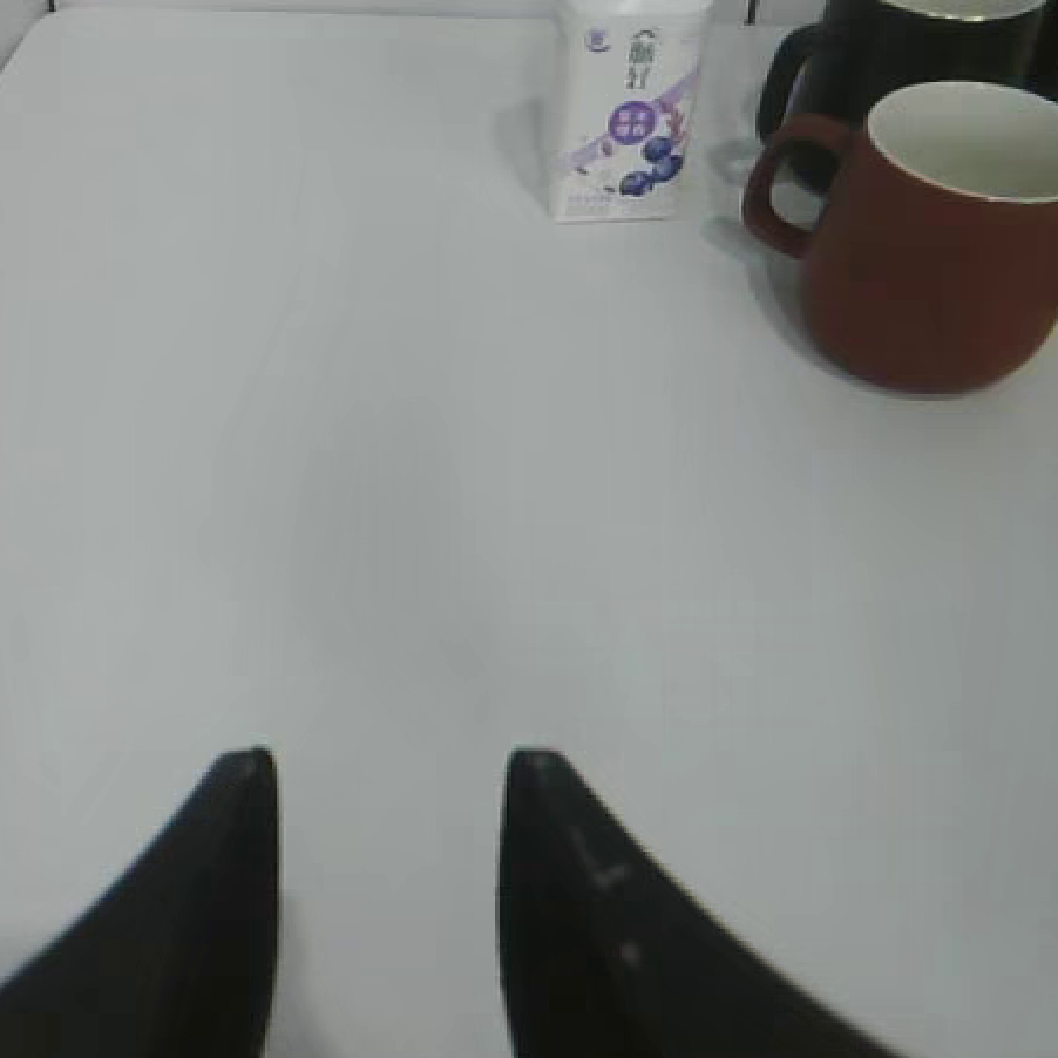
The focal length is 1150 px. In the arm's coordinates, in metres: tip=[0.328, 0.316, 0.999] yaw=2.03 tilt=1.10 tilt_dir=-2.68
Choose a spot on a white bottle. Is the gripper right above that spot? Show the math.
White bottle: at (629, 52)
Where the gripper would land: below the picture
Offset right in the picture ~ 0.098 m
Offset up in the picture ~ 0.389 m
Picture right, in the arm's axes = (cos(yaw), sin(yaw)) = (cos(2.03), sin(2.03)) = (-0.443, 0.896)
Picture up, in the arm's axes = (-sin(yaw), cos(yaw)) = (-0.896, -0.443)
Move = offset right * picture right + offset up * picture up = 0.098 * (-0.443, 0.896) + 0.389 * (-0.896, -0.443) = (-0.392, -0.085) m
Goal = tip + move = (0.328, 0.316) + (-0.392, -0.085) = (-0.064, 0.231) m
Distance to move = sqrt((-0.392)**2 + (-0.085)**2) = 0.401 m
Lined up (within 0.02 m)? 0.401 >= 0.02, so no
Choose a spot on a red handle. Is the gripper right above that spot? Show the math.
Red handle: at (833, 134)
Where the gripper would land: below the picture
Offset right in the picture ~ 0.169 m
Offset up in the picture ~ 0.345 m
Picture right, in the arm's axes = (cos(yaw), sin(yaw)) = (cos(2.03), sin(2.03)) = (-0.443, 0.896)
Picture up, in the arm's axes = (-sin(yaw), cos(yaw)) = (-0.896, -0.443)
Move = offset right * picture right + offset up * picture up = 0.169 * (-0.443, 0.896) + 0.345 * (-0.896, -0.443) = (-0.384, -0.001) m
Goal = tip + move = (0.328, 0.316) + (-0.384, -0.001) = (-0.056, 0.315) m
Distance to move = sqrt((-0.384)**2 + (-0.001)**2) = 0.384 m
Lined up (within 0.02 m)? 0.384 >= 0.02, so no
